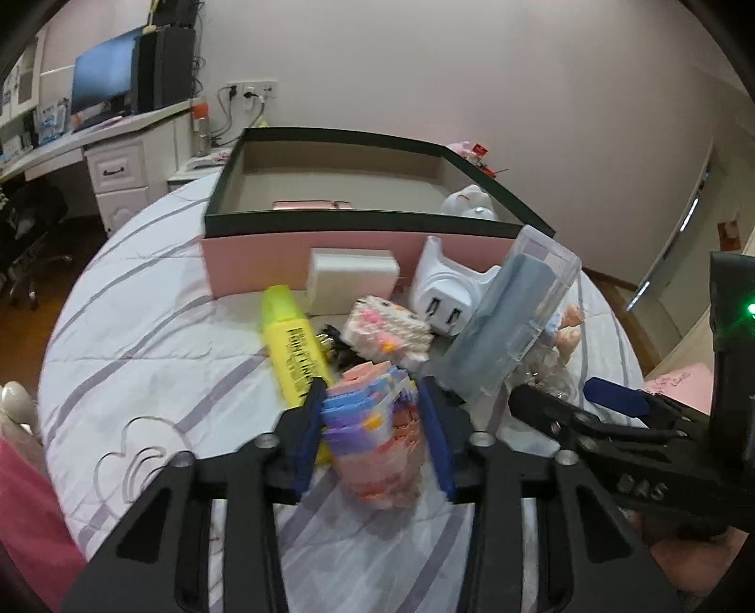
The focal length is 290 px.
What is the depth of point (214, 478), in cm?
6.2
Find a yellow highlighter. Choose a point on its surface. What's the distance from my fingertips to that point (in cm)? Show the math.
Where the fingertips would meet: at (370, 386), depth ~ 13.1 cm
Yellow highlighter: at (297, 358), depth ~ 13.6 cm
Forward = object depth - fingertip depth = 13.6 - 13.1 = 0.5 cm
Right of the fingertips ~ -3.5 cm
Down from the fingertips ~ -1.2 cm
Total distance = sqrt(forward**2 + right**2 + down**2) = sqrt(0.5**2 + (-3.5)**2 + (-1.2)**2) = 3.7 cm
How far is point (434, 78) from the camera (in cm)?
100.1
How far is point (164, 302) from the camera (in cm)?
15.2
